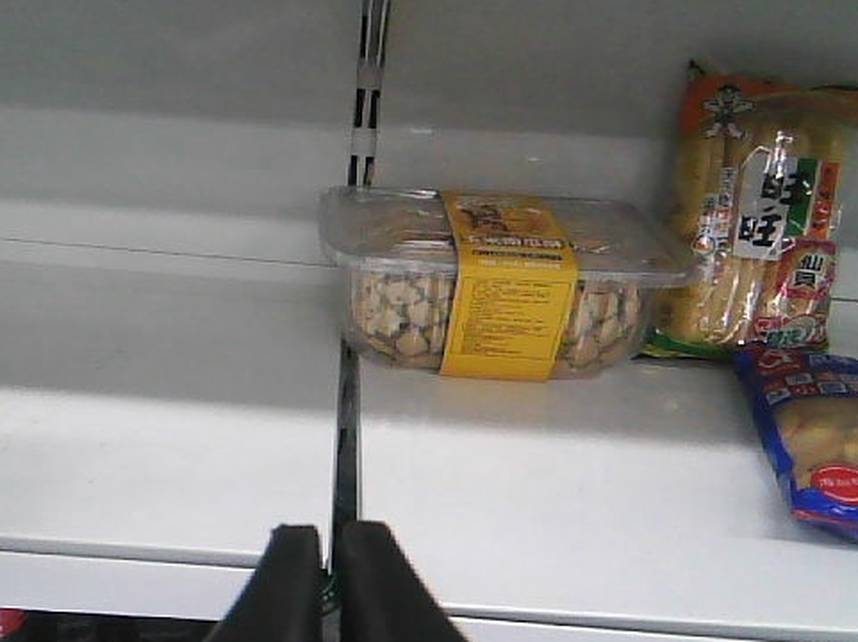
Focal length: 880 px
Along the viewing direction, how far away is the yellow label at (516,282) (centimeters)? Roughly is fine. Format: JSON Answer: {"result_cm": 53}
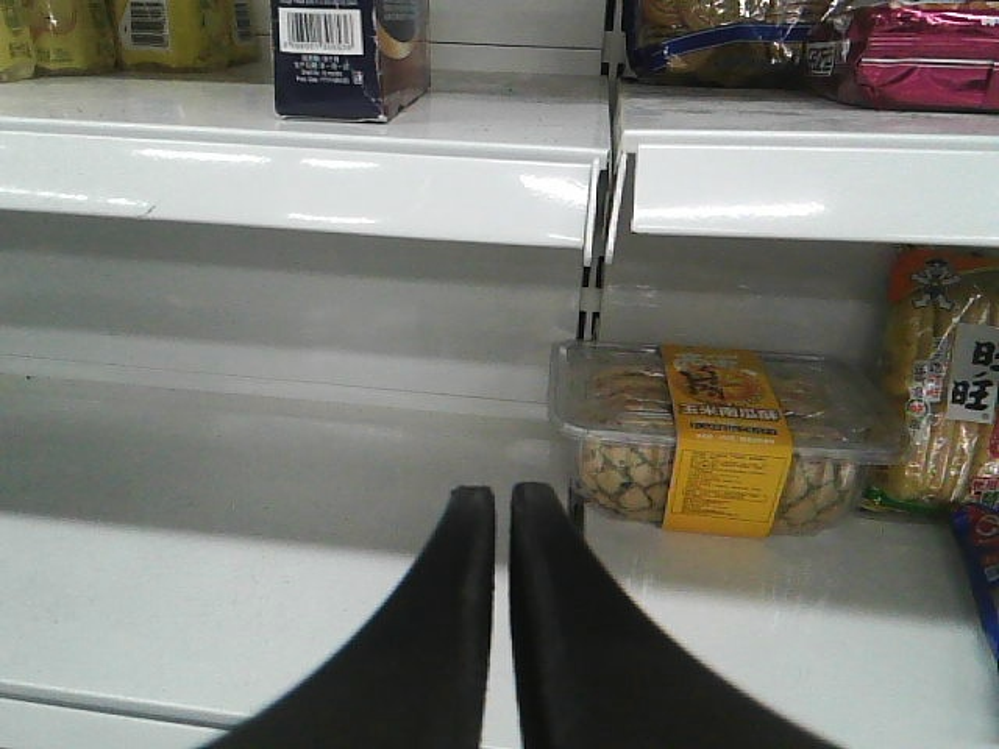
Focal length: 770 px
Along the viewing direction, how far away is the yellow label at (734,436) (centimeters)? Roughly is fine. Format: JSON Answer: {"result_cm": 50}
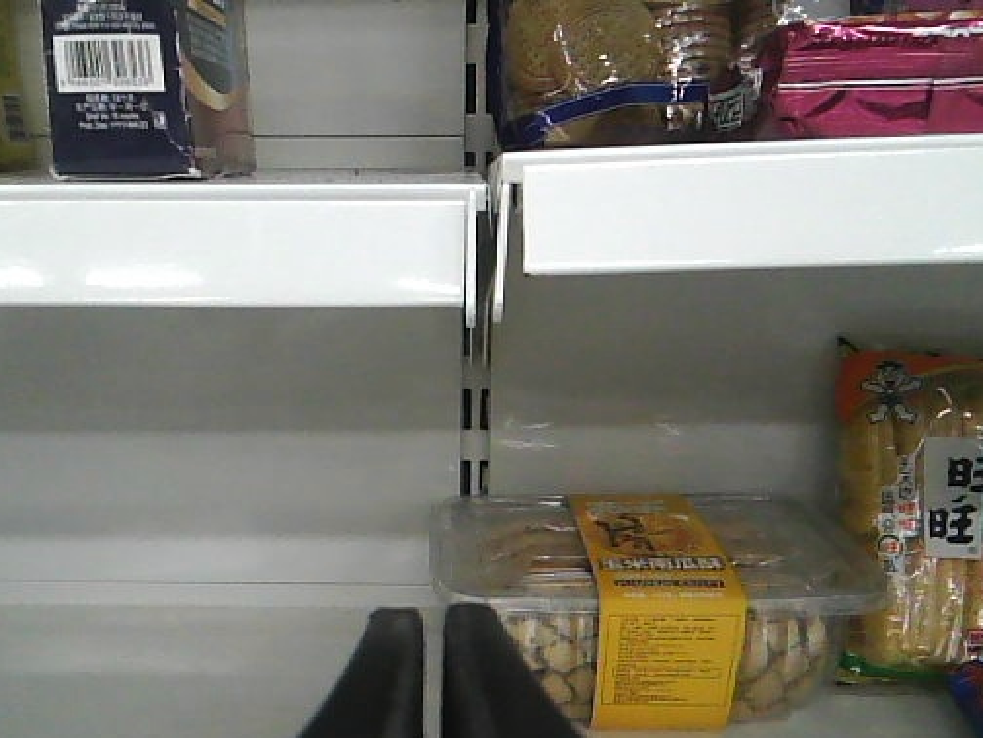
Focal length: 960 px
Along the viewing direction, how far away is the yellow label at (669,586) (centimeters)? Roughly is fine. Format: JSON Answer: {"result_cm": 49}
